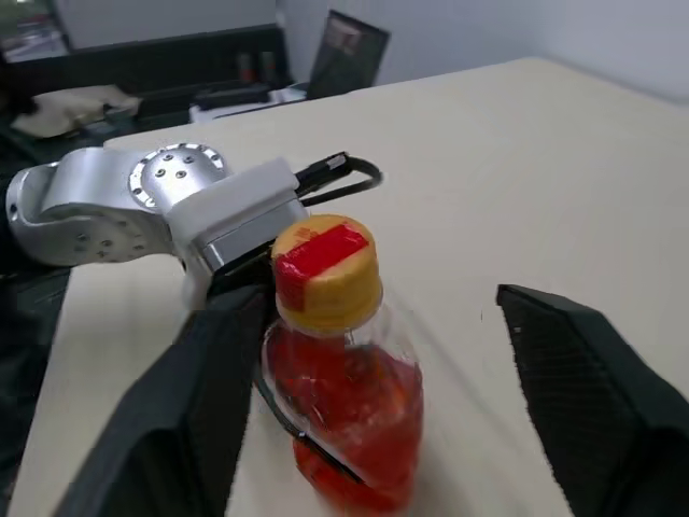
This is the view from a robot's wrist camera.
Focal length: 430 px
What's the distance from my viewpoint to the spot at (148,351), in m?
Approx. 0.314 m
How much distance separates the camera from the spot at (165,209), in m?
Approx. 0.220 m
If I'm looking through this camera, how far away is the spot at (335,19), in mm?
Approx. 1018 mm
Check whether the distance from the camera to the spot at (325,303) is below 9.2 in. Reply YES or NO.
YES
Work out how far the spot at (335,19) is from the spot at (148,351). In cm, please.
Approx. 96.4 cm
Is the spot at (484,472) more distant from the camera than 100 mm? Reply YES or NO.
YES
